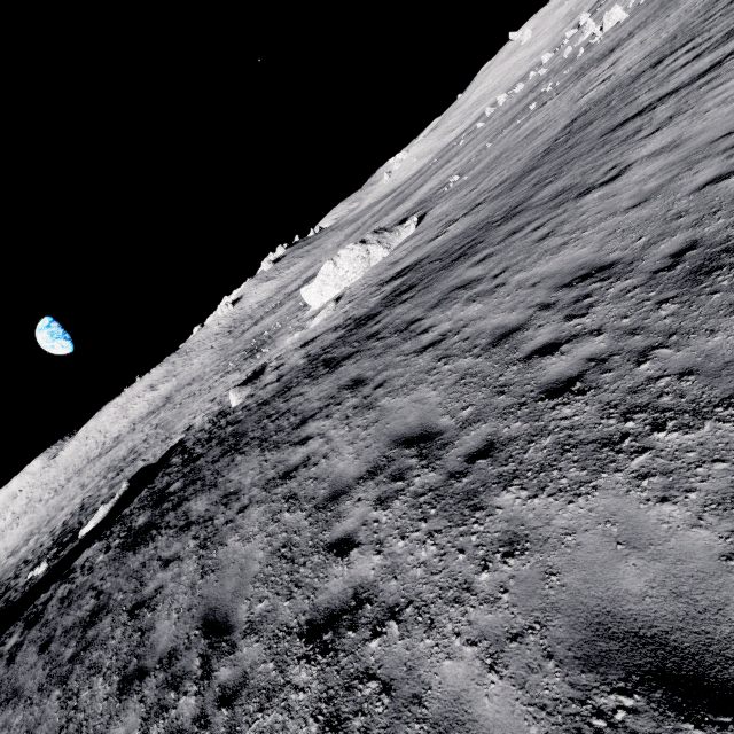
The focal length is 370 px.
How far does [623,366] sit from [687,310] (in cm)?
101

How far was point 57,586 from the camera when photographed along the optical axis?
42.5 ft

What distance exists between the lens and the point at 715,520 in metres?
2.62

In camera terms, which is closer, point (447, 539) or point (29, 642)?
point (447, 539)

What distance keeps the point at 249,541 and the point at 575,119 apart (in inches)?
816

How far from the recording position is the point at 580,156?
1195 centimetres

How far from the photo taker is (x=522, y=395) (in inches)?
201

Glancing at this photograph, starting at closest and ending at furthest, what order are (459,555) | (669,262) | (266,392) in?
(459,555) < (669,262) < (266,392)

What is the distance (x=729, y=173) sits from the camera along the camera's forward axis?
5871 mm

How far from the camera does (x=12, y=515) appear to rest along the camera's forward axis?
2753 inches

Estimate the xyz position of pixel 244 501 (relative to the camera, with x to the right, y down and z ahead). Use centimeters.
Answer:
(-281, 310, 844)

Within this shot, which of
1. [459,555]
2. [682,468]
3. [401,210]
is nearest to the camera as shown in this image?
[682,468]

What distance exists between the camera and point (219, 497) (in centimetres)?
970

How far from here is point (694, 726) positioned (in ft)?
6.57

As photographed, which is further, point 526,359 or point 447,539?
point 526,359

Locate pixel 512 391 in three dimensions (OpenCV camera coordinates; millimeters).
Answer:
(2103, 357, 5320)

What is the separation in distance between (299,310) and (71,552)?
22.8 m

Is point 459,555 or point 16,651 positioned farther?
point 16,651

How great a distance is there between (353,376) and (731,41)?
14031mm

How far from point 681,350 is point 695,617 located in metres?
2.71

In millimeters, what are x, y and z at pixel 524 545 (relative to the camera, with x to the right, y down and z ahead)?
(1464, 1655, 3406)

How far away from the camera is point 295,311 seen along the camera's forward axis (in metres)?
35.2

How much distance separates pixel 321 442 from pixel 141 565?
5944mm
